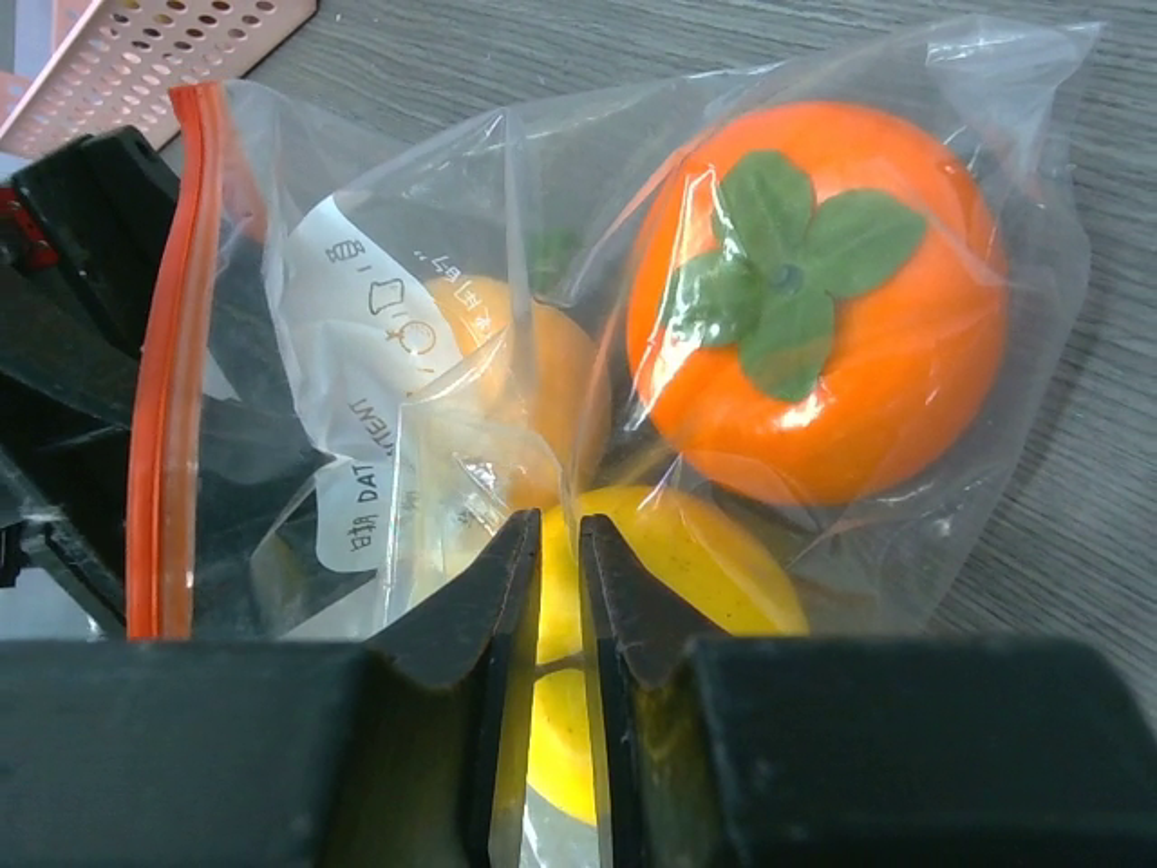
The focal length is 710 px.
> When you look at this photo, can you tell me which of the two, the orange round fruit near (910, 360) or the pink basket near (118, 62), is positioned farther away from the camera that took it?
the pink basket
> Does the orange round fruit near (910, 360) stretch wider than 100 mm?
no
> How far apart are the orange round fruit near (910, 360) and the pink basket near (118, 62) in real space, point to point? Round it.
0.45 m
